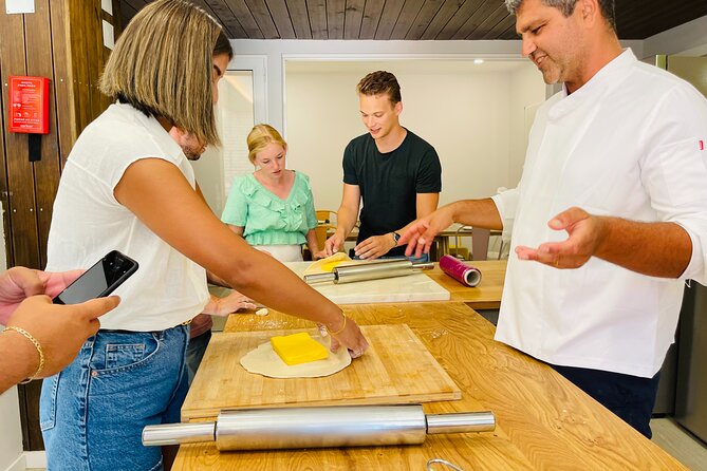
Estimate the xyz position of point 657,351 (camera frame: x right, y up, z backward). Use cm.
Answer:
(65, -25, -112)

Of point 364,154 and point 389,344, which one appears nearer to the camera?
point 389,344

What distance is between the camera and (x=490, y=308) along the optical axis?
6.06 ft

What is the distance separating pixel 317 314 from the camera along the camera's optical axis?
106 centimetres

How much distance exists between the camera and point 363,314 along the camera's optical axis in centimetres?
164

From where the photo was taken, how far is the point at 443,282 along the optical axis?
6.78 ft

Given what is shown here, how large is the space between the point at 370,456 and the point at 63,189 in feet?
2.42

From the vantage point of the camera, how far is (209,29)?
1082 mm

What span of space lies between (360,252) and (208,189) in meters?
2.78

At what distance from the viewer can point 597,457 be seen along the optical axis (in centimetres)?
80

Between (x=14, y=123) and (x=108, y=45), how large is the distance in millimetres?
749

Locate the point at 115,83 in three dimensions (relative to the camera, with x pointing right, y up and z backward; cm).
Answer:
(-47, 30, -104)

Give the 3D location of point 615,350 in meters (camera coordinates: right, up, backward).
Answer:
(0.56, -0.25, -1.13)

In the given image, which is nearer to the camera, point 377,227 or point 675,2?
point 377,227

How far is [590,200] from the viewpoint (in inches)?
44.5

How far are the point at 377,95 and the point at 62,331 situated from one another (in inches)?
80.9

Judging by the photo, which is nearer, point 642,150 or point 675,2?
point 642,150

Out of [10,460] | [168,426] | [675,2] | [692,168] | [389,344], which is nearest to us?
[168,426]

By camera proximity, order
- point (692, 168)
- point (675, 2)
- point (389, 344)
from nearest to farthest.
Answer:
point (692, 168) → point (389, 344) → point (675, 2)

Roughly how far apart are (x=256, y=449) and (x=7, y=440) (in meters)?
2.17

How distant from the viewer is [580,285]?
1.14 meters

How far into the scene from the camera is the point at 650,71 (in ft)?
3.69

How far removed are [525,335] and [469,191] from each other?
6.84 m
